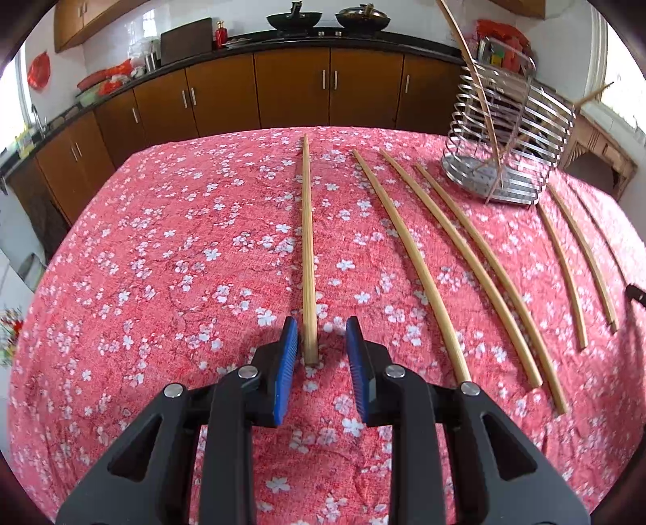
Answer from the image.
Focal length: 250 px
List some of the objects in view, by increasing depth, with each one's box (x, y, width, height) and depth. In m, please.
wooden chopstick: [352, 149, 119, 235]; 0.108 m
wooden chopstick: [302, 134, 17, 231]; 0.116 m
brown wooden cabinet: [134, 69, 64, 76]; 0.934 m
brown wooden cabinet: [186, 54, 74, 82]; 0.963 m
brown wooden cabinet: [255, 48, 75, 80]; 0.986 m
brown wooden cabinet: [396, 55, 65, 80]; 0.997 m
brown wooden cabinet: [329, 49, 74, 79]; 1.025 m

